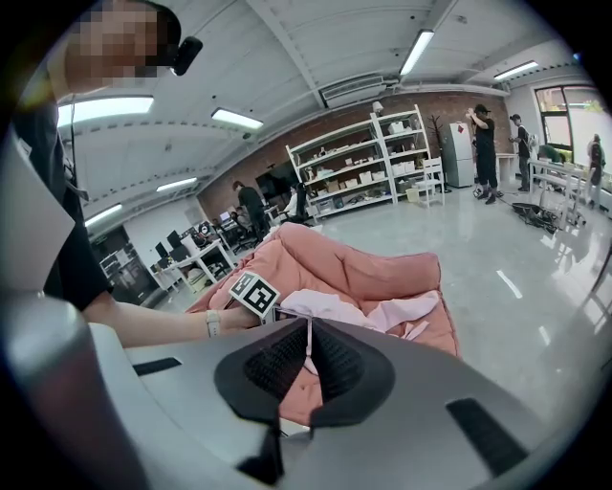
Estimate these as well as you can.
Estimate the distance that separates the surface at (274, 198) and the surface at (246, 251). (Unit: m)
1.84 m.

From the camera, how far is the seat at (368, 269) in m? If something is missing from the image, reply can't see it.
0.59 m.

